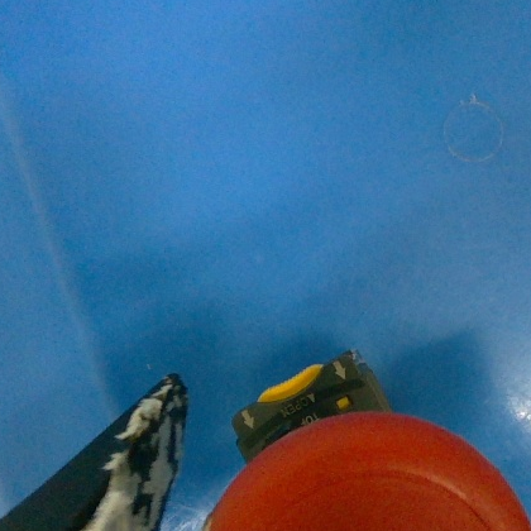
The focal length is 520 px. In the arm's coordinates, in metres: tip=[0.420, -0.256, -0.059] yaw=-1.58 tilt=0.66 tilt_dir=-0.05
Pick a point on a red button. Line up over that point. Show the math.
Red button: pixel (366, 497)
Going straight down, the gripper lands at: (385, 394)
Offset right in the picture ≈ -0.007 m
Offset up in the picture ≈ -0.008 m
Picture right, in the arm's axes = (cos(yaw), sin(yaw)) = (cos(-1.58), sin(-1.58)) = (-0.009, -1.000)
Picture up, in the arm's axes = (-sin(yaw), cos(yaw)) = (1.000, -0.009)
Move = offset right × picture right + offset up × picture up = -0.007 × (-0.009, -1.000) + (-0.008) × (1.000, -0.009) = (-0.008, 0.007) m
New position = tip + move = (0.420, -0.256) + (-0.008, 0.007) = (0.412, -0.249) m
Distance to move = √((-0.008)² + 0.007²) = 0.011 m
Lined up before the move (within 0.02 m)? 0.011 < 0.02, so yes
